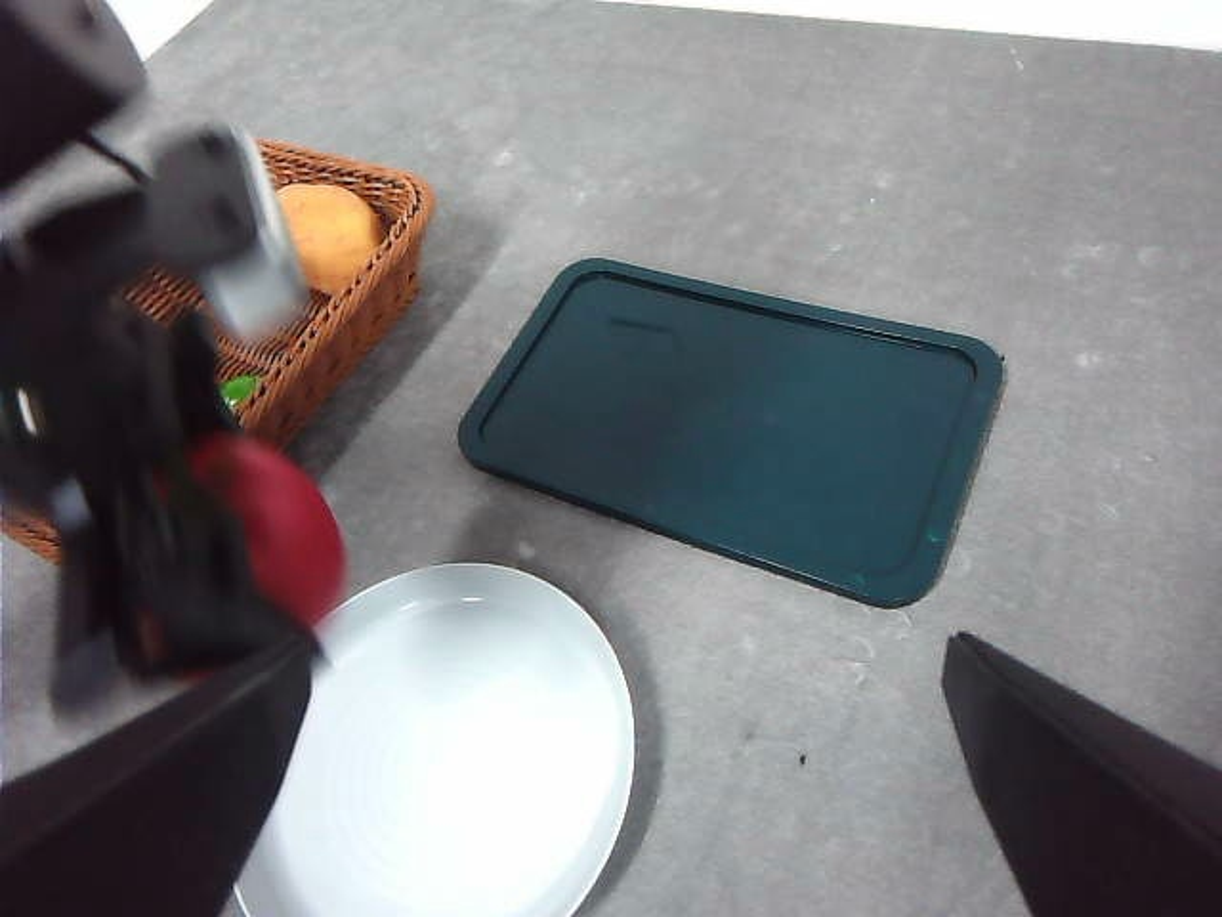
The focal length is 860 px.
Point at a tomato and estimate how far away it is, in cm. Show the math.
Pixel: (277, 526)
Edges: (230, 435), (329, 608)
Apparent size = √((329 − 230)² + (608 − 435)²) = 199 px
Actual size ≈ 6.6 cm
Distance = focal length × actual size / apparent size = 860 × 6.6 / 199 = 28.5 cm
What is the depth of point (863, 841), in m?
0.345
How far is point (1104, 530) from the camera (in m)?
0.397
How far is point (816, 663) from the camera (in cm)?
38.7
